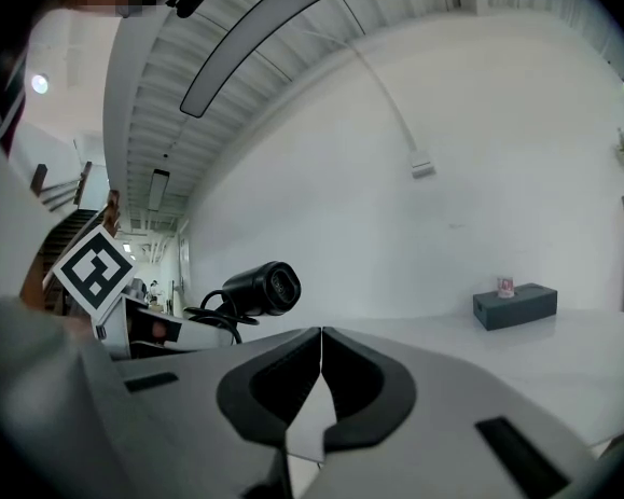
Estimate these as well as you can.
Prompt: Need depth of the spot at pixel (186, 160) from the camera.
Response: It's about 158.9 centimetres away.

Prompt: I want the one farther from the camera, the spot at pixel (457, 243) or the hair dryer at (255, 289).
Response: It would be the spot at pixel (457, 243).

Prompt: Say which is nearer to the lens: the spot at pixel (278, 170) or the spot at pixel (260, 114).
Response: The spot at pixel (278, 170) is in front.

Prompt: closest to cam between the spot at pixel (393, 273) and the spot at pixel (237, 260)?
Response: Going with the spot at pixel (393, 273).

